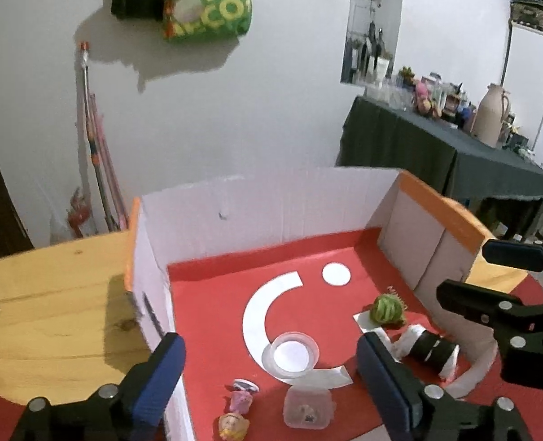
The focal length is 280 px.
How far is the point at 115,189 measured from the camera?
1.17m

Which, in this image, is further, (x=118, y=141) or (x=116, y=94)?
(x=118, y=141)

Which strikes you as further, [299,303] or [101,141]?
[101,141]

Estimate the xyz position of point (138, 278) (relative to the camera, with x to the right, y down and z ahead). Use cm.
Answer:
(-8.2, 3.4, 15.4)

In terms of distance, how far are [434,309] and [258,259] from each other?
0.673ft

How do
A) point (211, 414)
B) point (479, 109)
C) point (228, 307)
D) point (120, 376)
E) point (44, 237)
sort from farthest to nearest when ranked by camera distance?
1. point (44, 237)
2. point (479, 109)
3. point (228, 307)
4. point (120, 376)
5. point (211, 414)

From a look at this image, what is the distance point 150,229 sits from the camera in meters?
0.23

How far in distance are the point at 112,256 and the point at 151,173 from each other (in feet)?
3.33

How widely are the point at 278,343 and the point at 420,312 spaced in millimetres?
160

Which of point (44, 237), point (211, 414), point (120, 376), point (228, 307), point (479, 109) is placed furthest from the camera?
point (44, 237)

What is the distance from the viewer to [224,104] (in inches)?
44.89

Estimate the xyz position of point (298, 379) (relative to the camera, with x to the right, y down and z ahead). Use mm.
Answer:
(23, 129, 198)

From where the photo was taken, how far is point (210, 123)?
1.18 metres

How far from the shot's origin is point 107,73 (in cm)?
88.9

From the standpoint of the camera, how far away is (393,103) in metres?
1.14

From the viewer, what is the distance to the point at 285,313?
0.26m

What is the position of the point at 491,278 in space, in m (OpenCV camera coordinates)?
(0.337, 0.072, 0.316)

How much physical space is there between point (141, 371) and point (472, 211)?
6.202 feet

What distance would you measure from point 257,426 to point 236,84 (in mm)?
1213

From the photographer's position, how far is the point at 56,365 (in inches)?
7.23

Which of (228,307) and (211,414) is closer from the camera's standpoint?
(211,414)

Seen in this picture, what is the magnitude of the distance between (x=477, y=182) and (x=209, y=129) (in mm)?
1130

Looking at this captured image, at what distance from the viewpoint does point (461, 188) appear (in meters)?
0.80
